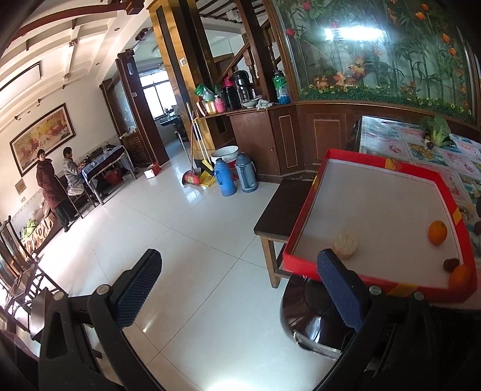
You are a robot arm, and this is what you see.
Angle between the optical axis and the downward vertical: 56 deg
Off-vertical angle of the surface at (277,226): 84 deg
